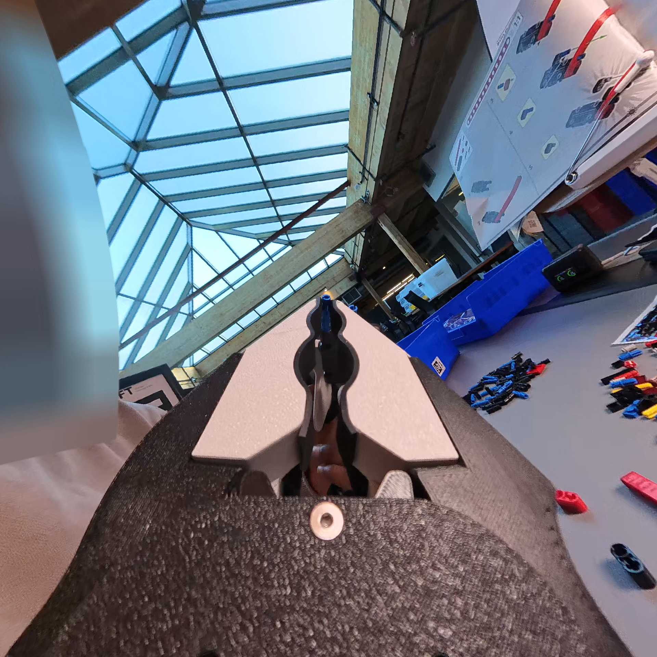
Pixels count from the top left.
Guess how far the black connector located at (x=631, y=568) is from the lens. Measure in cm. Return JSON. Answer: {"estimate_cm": 12}
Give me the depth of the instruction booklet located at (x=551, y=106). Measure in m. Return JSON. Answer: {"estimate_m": 0.30}
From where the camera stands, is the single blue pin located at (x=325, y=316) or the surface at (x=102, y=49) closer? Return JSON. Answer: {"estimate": "single blue pin located at (x=325, y=316)"}
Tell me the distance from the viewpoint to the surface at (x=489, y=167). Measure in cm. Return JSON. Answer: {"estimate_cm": 41}
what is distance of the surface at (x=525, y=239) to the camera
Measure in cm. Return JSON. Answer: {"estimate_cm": 449}
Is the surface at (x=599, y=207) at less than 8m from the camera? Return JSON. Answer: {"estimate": true}
